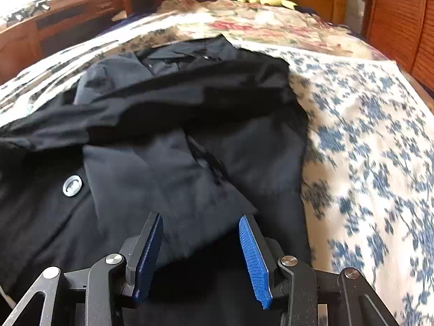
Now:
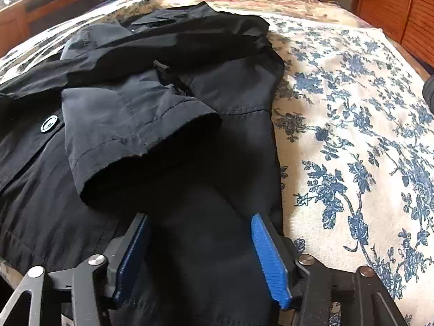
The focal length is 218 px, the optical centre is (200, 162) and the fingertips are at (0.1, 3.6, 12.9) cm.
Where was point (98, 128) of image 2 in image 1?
[135, 215]
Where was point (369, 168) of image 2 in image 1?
[385, 237]
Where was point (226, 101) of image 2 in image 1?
[258, 176]
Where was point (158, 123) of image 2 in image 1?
[200, 220]
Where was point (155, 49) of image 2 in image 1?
[182, 107]
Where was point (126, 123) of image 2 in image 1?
[164, 212]
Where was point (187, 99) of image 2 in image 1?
[227, 190]
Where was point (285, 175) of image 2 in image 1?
[314, 257]
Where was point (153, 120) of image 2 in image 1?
[194, 216]
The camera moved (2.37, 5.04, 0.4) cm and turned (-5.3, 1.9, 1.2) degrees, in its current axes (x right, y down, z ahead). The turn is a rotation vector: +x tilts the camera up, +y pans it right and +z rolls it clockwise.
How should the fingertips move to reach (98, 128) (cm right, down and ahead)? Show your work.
Match in image 1: (135, 215)
Lens distortion: too large to triangulate
Estimated depth ≈ 14.6 cm
Right of the camera ≈ -7.5 cm
Down from the camera ≈ -2.5 cm
From the fingertips = (right, down, depth) − fingertips = (-7.5, -2.5, 14.6) − (0.1, 3.6, 12.9) = (-7.6, -6.1, 1.7) cm
Would closing now pinch that exact spot? no
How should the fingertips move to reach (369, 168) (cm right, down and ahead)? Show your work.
Match in image 1: (385, 237)
Lens distortion: too large to triangulate
Estimated depth ≈ 15.3 cm
Right of the camera ≈ 15.2 cm
Down from the camera ≈ 0.5 cm
From the fingertips = (right, down, depth) − fingertips = (15.2, 0.5, 15.3) − (0.1, 3.6, 12.9) = (15.1, -3.1, 2.4) cm
Would closing now pinch that exact spot? no
